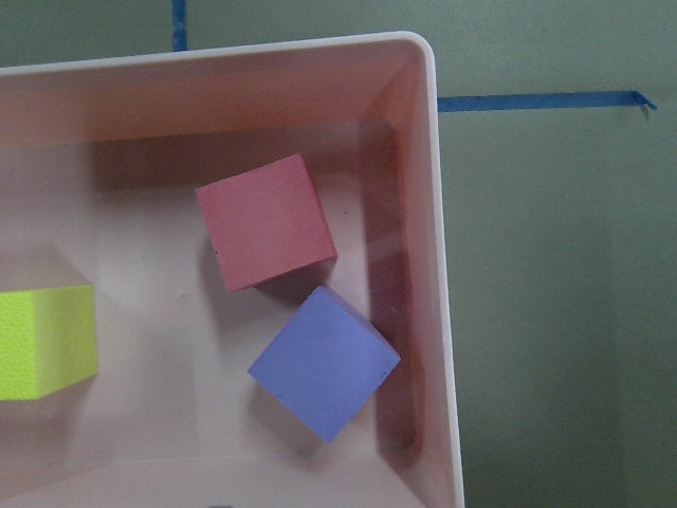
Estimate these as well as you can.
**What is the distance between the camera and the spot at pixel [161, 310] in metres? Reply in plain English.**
The estimated depth of the spot at pixel [161, 310] from the camera is 0.334 m.

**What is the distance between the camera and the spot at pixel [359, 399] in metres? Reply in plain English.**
The estimated depth of the spot at pixel [359, 399] from the camera is 0.267 m.

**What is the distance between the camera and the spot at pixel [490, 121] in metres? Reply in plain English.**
The estimated depth of the spot at pixel [490, 121] from the camera is 0.330 m.

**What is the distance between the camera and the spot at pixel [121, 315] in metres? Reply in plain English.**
The estimated depth of the spot at pixel [121, 315] from the camera is 0.335 m.

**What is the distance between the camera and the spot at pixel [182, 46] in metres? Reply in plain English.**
The estimated depth of the spot at pixel [182, 46] from the camera is 0.341 m.

